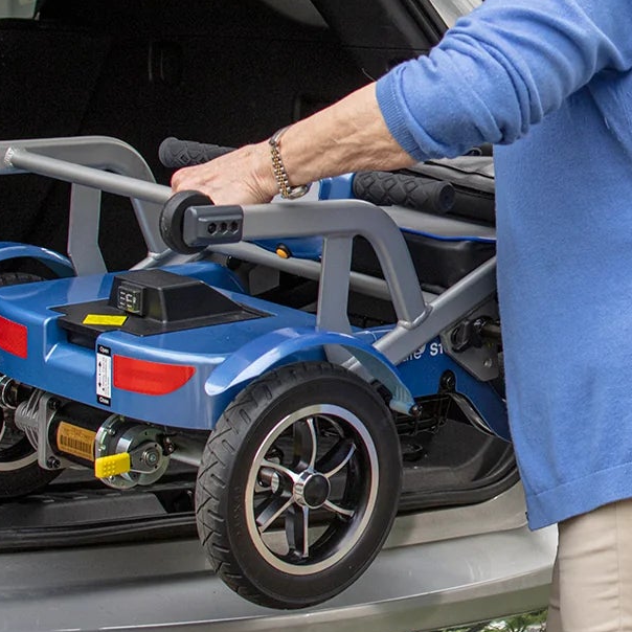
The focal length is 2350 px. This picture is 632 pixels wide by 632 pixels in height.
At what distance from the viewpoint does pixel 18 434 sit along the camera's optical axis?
309 cm

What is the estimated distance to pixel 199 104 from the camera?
4.08 m

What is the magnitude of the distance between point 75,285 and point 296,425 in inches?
18.3

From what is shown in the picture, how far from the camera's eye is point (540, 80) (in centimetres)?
247

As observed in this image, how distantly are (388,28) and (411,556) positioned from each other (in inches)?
38.4

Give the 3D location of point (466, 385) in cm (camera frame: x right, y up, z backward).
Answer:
(19, -9, -299)

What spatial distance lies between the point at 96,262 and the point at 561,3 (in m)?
0.90

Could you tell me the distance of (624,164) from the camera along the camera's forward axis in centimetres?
262

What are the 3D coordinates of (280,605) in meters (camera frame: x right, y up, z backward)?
(-0.04, -0.32, -2.60)

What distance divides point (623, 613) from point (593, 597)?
38 mm

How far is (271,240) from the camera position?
10.2ft

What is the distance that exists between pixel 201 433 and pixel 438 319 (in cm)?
33

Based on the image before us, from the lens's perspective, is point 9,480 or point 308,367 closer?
point 308,367

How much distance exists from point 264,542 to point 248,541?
0.04m

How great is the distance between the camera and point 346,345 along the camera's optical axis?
2.65m

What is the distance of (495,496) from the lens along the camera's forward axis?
3107 mm

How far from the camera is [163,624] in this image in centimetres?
269

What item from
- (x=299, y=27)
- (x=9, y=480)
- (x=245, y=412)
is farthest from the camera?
(x=299, y=27)

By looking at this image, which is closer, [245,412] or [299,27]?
[245,412]

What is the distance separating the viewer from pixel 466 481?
10.2 ft

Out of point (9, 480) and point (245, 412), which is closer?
point (245, 412)

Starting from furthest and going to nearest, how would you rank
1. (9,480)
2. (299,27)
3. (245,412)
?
(299,27) > (9,480) > (245,412)

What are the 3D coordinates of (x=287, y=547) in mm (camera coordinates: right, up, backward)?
(-32, -257, -2620)
